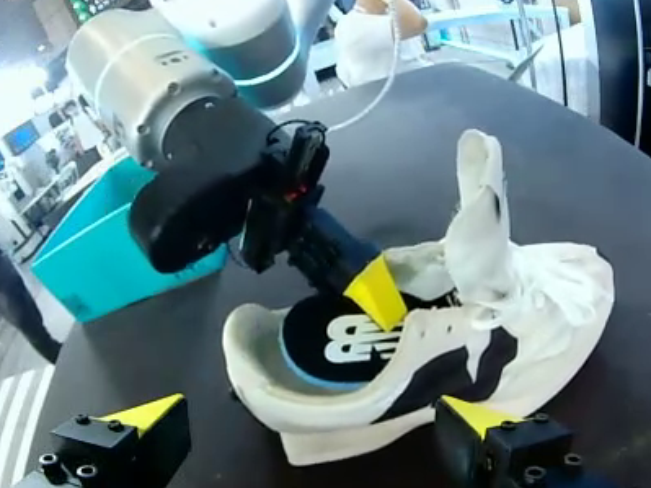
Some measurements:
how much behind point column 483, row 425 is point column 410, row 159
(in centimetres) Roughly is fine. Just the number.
43
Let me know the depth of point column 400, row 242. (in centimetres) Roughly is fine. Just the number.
37
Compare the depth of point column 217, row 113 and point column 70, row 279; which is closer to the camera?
point column 217, row 113
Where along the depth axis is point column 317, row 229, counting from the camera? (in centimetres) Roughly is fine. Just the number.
20
